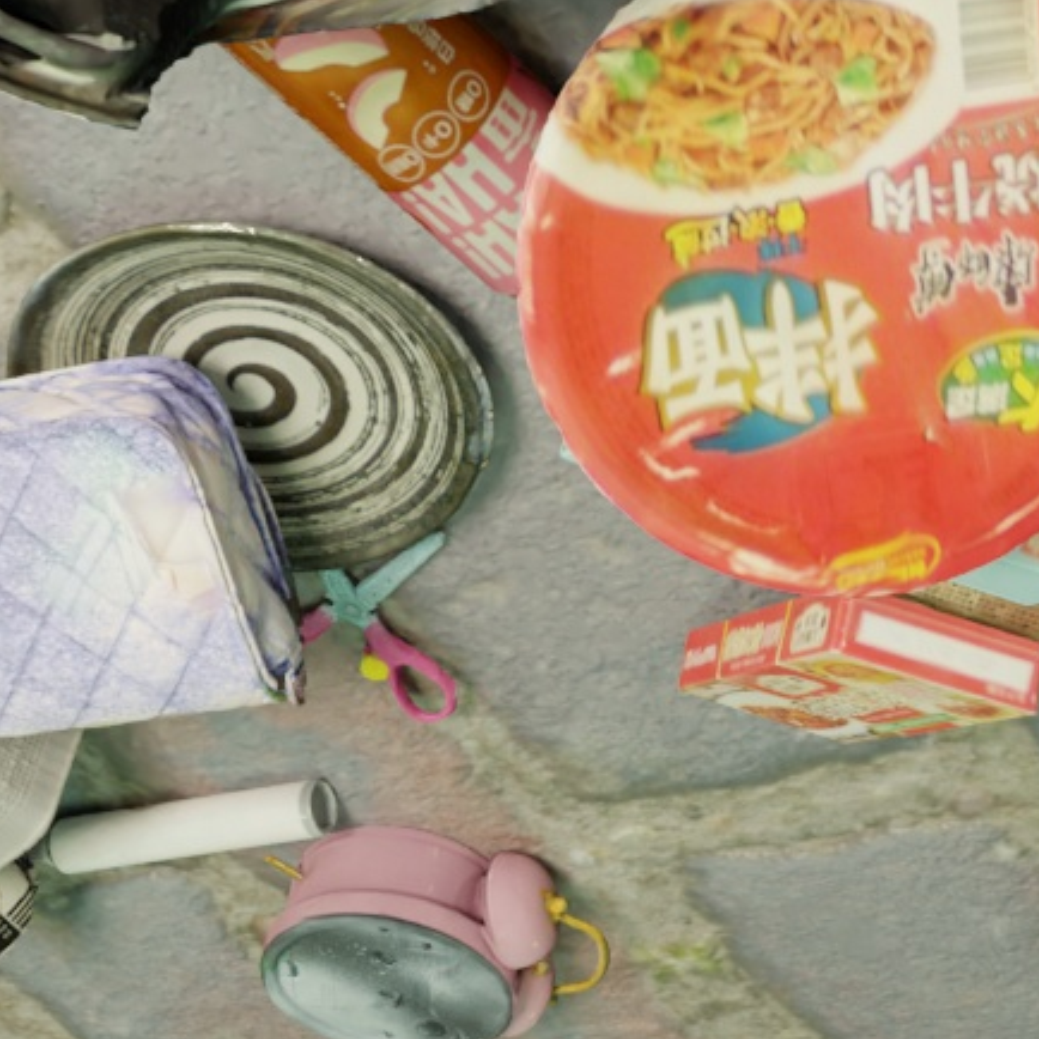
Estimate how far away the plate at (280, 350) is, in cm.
80.0
